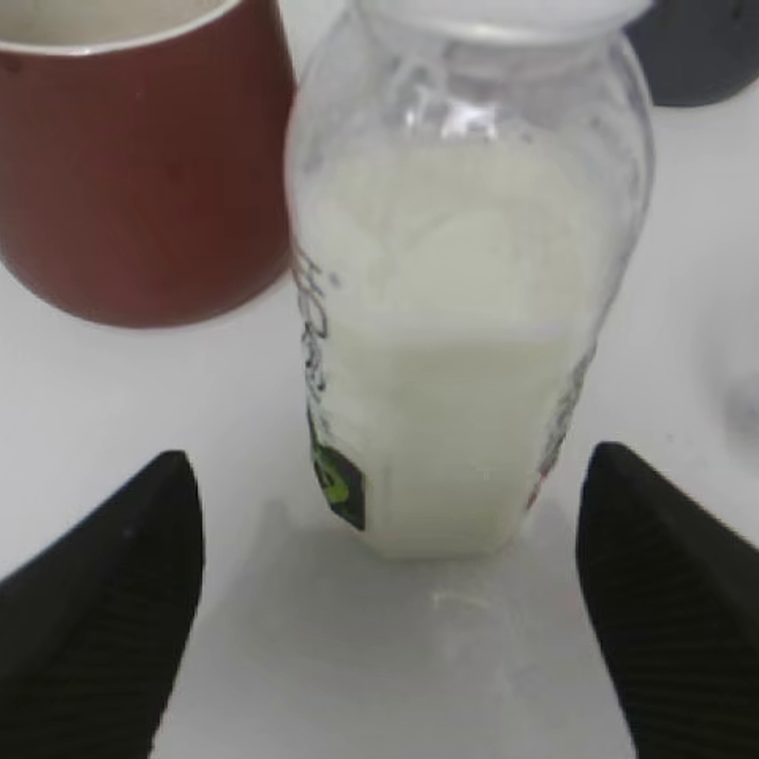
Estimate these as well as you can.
- sideways move needed to align with the milk near [456, 317]? Tell me briefly.
- From here, 0.8 cm to the right.
- vertical offset, wrist-cam image, gripper line to the milk near [456, 317]
Tell me briefly.
- 3.3 cm up in the wrist view.
